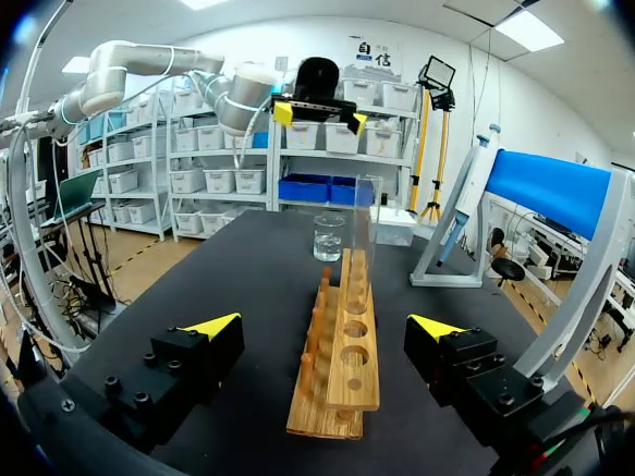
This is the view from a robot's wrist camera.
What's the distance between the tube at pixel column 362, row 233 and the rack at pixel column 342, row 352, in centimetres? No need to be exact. 9 centimetres
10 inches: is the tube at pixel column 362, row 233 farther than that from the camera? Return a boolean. False
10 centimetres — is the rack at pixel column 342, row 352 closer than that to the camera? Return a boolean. False
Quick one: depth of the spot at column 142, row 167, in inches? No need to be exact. 97 inches
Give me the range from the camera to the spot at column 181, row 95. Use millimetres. 1650 millimetres
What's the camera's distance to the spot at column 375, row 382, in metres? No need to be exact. 0.13 metres
